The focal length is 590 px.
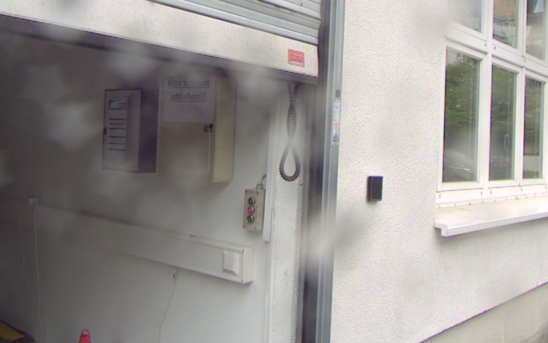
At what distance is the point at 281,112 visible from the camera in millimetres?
2284

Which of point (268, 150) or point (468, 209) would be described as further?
point (468, 209)

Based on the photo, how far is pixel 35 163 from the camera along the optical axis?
10.9ft

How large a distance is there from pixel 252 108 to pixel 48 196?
1532 millimetres

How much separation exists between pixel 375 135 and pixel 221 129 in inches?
27.5

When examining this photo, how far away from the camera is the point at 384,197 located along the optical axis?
2.68 meters

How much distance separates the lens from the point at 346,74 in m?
2.40

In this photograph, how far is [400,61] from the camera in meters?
2.75

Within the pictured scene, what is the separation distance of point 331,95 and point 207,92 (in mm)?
476

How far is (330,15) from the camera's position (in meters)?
2.25

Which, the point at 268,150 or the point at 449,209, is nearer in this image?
the point at 268,150

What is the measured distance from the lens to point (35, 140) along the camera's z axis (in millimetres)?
3326

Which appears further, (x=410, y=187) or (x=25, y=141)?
(x=25, y=141)

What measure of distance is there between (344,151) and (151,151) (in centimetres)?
82

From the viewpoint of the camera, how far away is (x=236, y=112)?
94.7 inches

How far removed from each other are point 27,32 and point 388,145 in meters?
1.77

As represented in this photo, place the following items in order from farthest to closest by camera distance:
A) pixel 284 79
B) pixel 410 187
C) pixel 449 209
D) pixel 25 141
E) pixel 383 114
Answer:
pixel 449 209 → pixel 25 141 → pixel 410 187 → pixel 383 114 → pixel 284 79

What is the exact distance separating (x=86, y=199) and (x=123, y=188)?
1.01ft

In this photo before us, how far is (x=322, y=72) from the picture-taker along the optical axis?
7.30 feet

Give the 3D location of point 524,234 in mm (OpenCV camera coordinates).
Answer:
(1712, 405, 4349)

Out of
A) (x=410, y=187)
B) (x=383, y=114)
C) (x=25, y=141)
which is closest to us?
(x=383, y=114)

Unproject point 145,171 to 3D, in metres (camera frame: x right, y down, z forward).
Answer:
(-0.59, 0.00, 2.67)

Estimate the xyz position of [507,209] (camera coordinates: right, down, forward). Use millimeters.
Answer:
(1580, 239, 4284)
